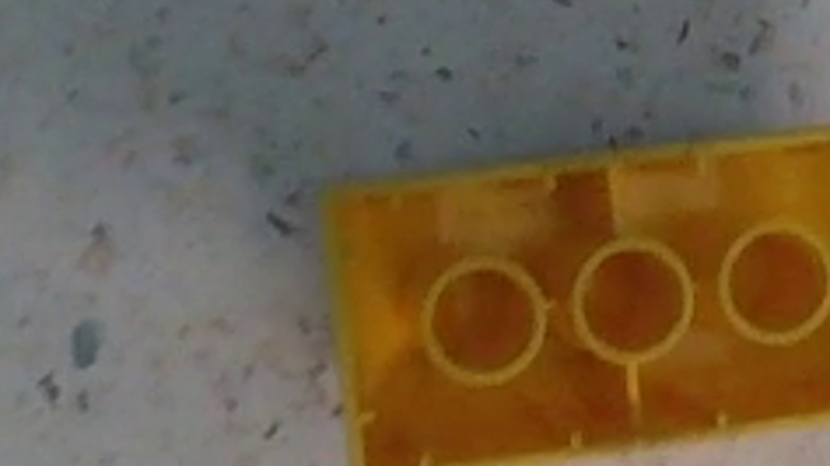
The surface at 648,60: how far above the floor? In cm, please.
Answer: 0.0 cm
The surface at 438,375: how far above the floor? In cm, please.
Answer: 2.0 cm
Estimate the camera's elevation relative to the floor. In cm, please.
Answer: 16.0 cm
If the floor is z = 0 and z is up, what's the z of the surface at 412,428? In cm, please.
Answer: 2.1 cm
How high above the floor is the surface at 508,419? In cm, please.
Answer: 2.1 cm
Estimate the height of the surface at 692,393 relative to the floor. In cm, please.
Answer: 2.1 cm
